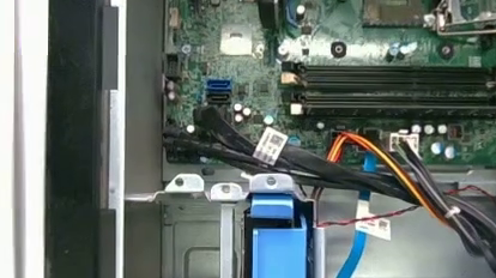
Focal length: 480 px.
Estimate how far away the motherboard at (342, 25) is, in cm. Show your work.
Physical size ≈ 22.7 cm
Endpoints: (167, 25), (495, 25)
Size in the image = 495 − 167 = 328 px
Depth = focal length × physical size ÷ size in the image = 480 × 22.7 ÷ 328 = 33.2 cm
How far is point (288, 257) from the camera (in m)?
0.189
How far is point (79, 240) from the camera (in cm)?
17.2
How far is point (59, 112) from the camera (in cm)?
17.2
